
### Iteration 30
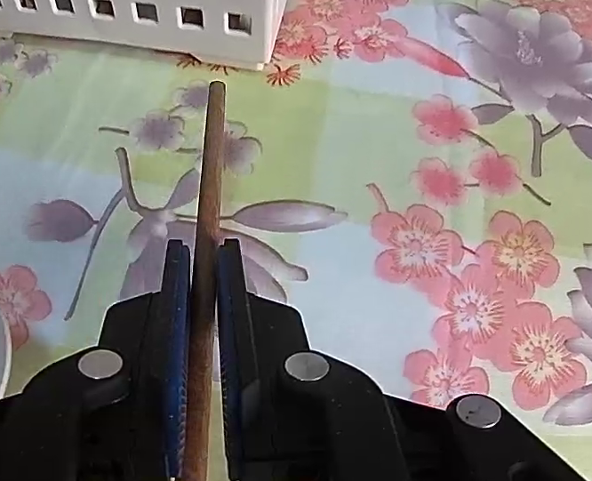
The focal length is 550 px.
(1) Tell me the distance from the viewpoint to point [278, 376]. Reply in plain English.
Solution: 86 millimeters or so.

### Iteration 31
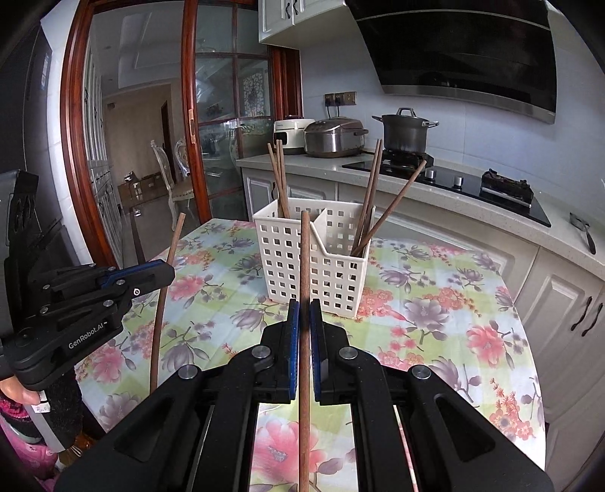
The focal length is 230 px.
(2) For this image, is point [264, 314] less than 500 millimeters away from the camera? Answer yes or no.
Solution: yes
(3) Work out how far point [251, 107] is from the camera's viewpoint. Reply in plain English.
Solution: It's roughly 1423 millimeters from the lens.
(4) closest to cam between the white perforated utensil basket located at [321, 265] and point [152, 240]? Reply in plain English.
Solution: I'd say the white perforated utensil basket located at [321, 265].
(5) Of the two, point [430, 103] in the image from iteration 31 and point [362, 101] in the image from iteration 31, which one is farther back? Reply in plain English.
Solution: Looks like point [362, 101] in the image from iteration 31.
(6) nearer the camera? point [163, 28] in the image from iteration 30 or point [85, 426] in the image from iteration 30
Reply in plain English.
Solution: Point [85, 426] in the image from iteration 30 is nearer.
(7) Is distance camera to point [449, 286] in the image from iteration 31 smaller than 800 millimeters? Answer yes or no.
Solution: yes
